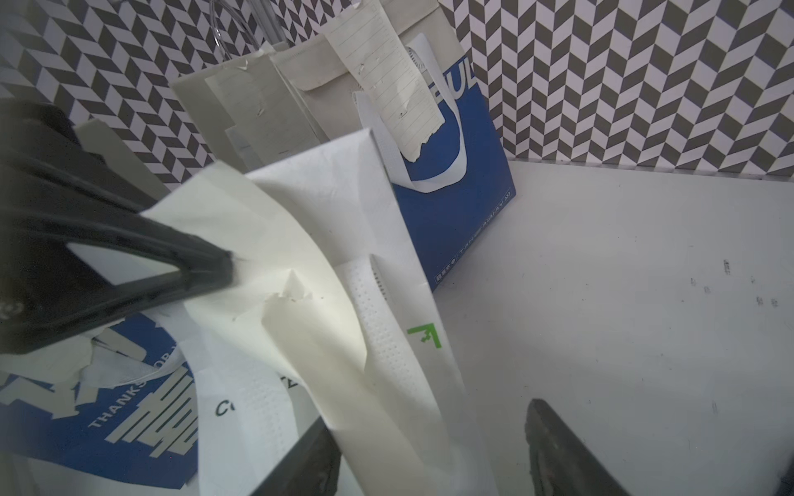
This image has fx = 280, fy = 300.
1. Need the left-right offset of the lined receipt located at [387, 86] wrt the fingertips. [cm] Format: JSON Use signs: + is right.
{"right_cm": -3.2}
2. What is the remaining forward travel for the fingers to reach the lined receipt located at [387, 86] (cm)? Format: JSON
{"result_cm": 26.8}
